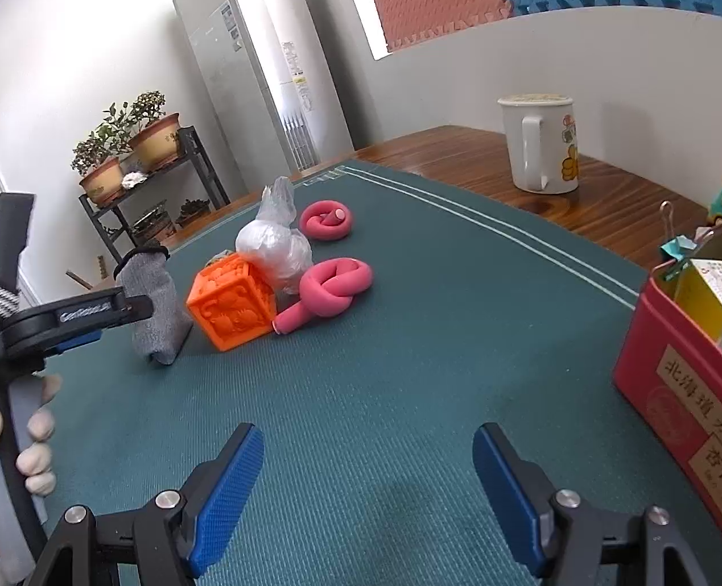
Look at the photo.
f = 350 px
Estimate the distance between the camera and point (x=646, y=344). approx. 10.6 cm
What is the Euclidean distance between point (x=523, y=441) and point (x=651, y=334)? approx. 7.3 cm
How far from the camera would you say point (x=523, y=441) is? approx. 13.2 cm
